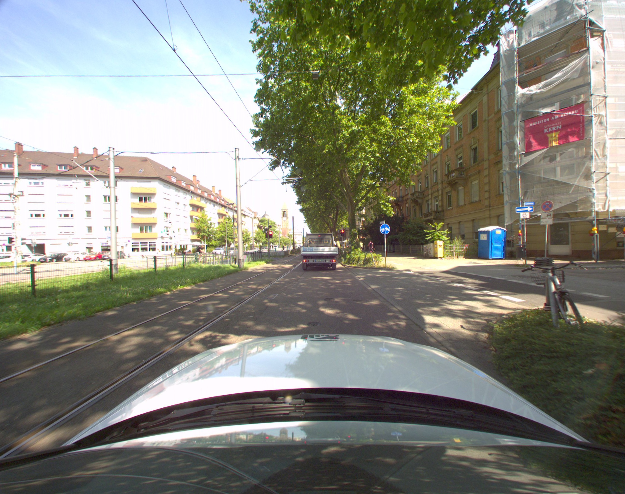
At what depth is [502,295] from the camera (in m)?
6.26

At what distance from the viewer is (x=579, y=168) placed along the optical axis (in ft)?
46.7

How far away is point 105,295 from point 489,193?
85.0 feet

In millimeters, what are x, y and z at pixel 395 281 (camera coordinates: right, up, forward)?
(3023, -1365, 8969)

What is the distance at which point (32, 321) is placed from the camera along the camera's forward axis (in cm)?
479

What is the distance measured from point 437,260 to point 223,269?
567 inches

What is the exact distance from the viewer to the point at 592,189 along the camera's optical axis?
42.9ft

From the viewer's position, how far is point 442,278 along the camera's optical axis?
362 inches

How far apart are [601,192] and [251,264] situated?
72.8 feet

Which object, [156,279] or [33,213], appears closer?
[156,279]

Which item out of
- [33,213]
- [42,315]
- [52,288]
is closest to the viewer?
[42,315]

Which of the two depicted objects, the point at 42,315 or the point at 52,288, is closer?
the point at 42,315

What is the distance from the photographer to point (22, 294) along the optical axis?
693 centimetres

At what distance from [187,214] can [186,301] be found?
5778 cm

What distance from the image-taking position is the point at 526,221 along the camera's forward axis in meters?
15.0

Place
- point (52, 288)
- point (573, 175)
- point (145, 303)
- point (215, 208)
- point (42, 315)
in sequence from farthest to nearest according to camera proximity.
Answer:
point (215, 208) → point (573, 175) → point (52, 288) → point (145, 303) → point (42, 315)

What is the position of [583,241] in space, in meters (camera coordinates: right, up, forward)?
(17.21, 0.28, 15.11)

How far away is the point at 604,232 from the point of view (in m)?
14.5

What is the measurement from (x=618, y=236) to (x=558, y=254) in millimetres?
2993

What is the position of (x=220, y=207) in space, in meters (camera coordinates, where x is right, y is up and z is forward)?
(-31.21, 12.22, 76.03)

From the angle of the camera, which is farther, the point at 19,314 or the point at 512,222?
the point at 512,222

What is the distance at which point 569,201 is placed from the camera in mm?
15525

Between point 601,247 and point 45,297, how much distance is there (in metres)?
27.3
